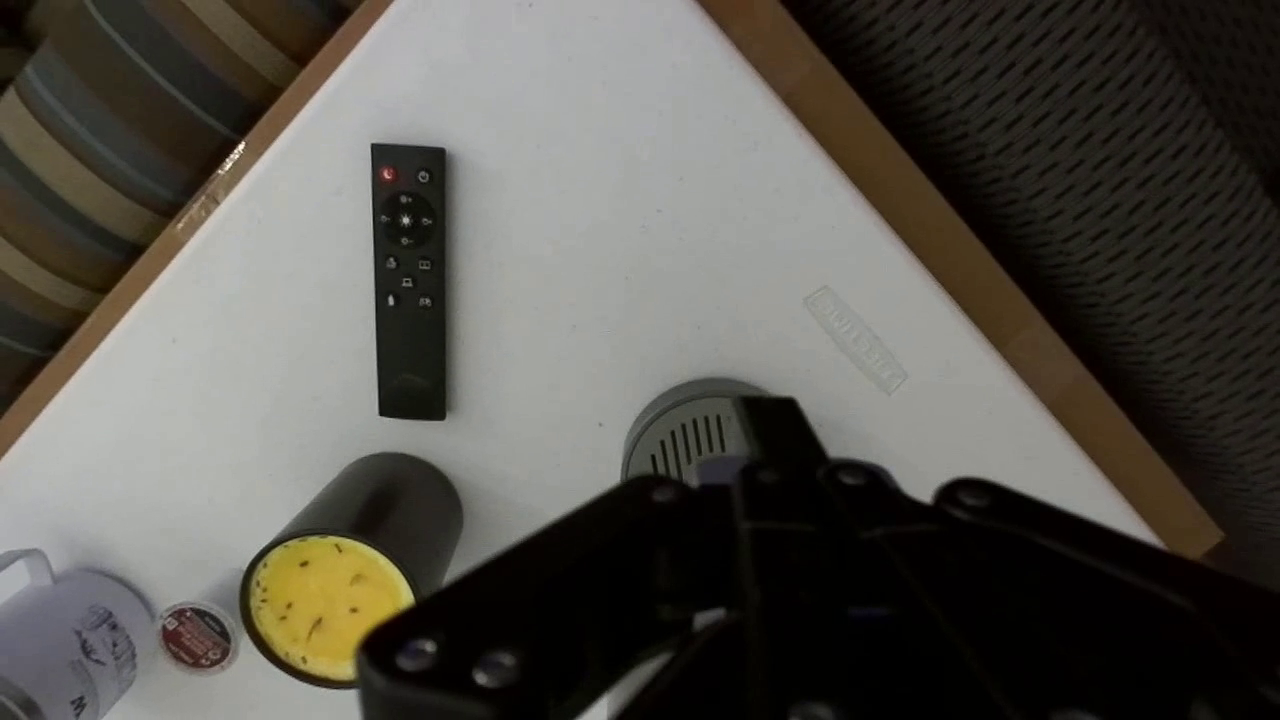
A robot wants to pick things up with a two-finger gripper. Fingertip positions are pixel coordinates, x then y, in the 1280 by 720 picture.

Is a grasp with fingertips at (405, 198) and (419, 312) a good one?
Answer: No

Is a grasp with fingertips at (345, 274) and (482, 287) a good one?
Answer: Yes

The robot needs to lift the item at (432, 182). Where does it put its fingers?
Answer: [[361, 283], [466, 290]]

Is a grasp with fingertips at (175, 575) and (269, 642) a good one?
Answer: Yes

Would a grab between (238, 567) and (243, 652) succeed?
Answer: Yes

